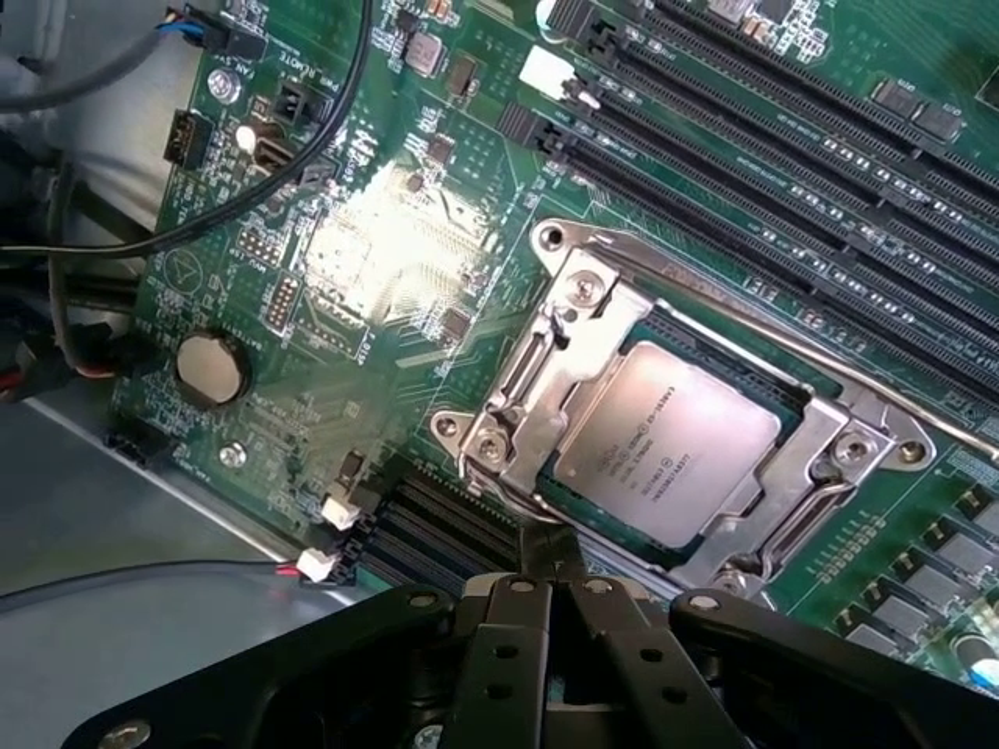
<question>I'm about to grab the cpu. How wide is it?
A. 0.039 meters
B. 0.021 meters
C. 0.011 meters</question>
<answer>A. 0.039 meters</answer>
